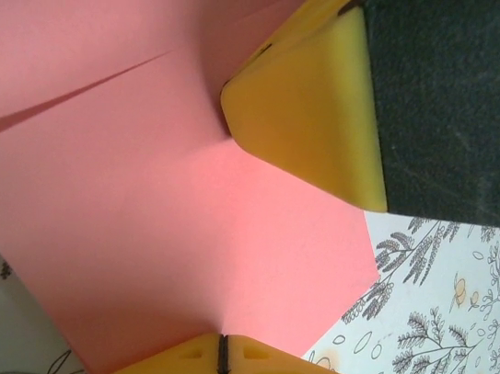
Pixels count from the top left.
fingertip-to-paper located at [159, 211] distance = 4.2 centimetres
